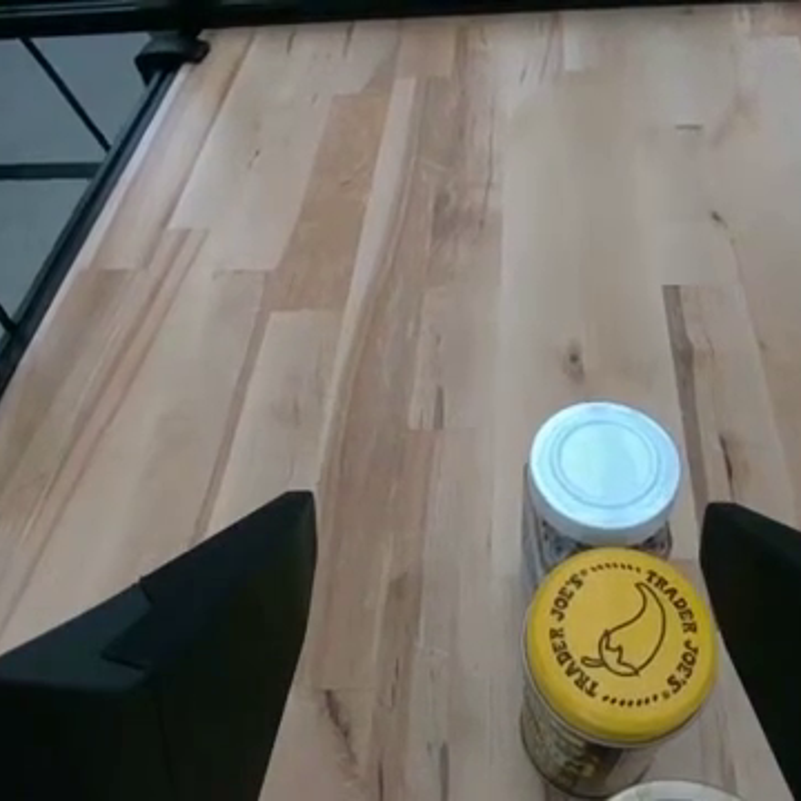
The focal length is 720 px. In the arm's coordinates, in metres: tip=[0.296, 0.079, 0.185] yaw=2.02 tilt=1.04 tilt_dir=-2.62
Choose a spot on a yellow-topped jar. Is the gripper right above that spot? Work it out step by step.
Yellow-topped jar: pixel (621, 635)
Going straight down, the gripper lands at: (531, 789)
Gap right in the picture: about 0.026 m
Gap up in the picture: about 0.014 m
Picture right, in the arm's axes = (cos(yaw), sin(yaw)) = (cos(2.02), sin(2.02)) = (-0.434, 0.901)
Picture up, in the arm's axes = (-sin(yaw), cos(yaw)) = (-0.901, -0.434)
Move = gap right * picture right + gap up * picture up = 0.026 * (-0.434, 0.901) + 0.014 * (-0.901, -0.434) = (-0.024, 0.017) m
New position = tip + move = (0.296, 0.079) + (-0.024, 0.017) = (0.272, 0.096) m
Distance to move = sqrt((-0.024)^2 + 0.017^2) = 0.029 m
Lined up (within 0.02 m)? 0.029 >= 0.02, so no
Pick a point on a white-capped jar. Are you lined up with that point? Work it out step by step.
White-capped jar: pixel (604, 481)
Going straight down, the gripper lands at: (531, 789)
Gap right in the picture: about 0.027 m
Gap up in the picture: about 0.060 m
Picture right, in the arm's axes = (cos(yaw), sin(yaw)) = (cos(2.02), sin(2.02)) = (-0.434, 0.901)
Picture up, in the arm's axes = (-sin(yaw), cos(yaw)) = (-0.901, -0.434)
Move = gap right * picture right + gap up * picture up = 0.027 * (-0.434, 0.901) + 0.060 * (-0.901, -0.434) = (-0.066, -0.002) m
New position = tip + move = (0.296, 0.079) + (-0.066, -0.002) = (0.230, 0.077) m
Distance to move = sqrt((-0.066)^2 + (-0.002)^2) = 0.066 m
Lined up (within 0.02 m)? 0.066 >= 0.02, so no
